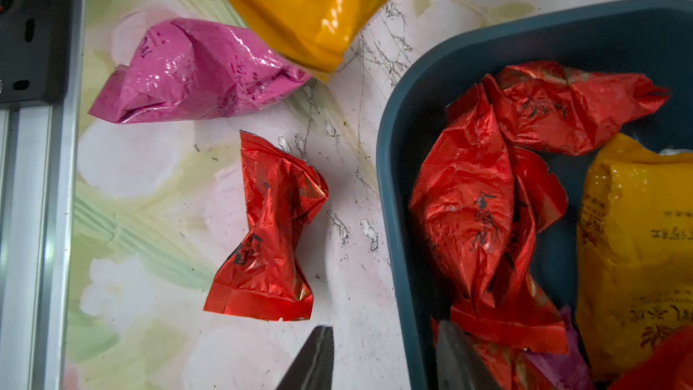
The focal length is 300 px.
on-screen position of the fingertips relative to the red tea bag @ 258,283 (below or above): Below.
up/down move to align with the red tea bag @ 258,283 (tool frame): 3.6 centimetres down.
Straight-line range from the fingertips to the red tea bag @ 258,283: 9.4 centimetres.
